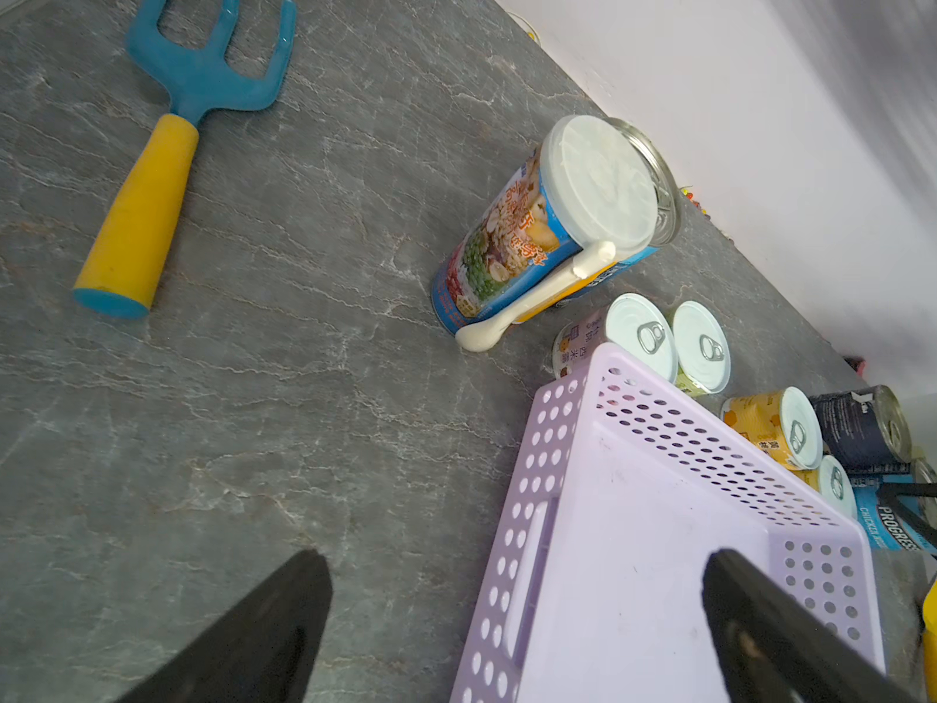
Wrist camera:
Relative to the fingertips, the closer of the yellow handle at (116,284) and the white lid at (596,179) is the white lid.
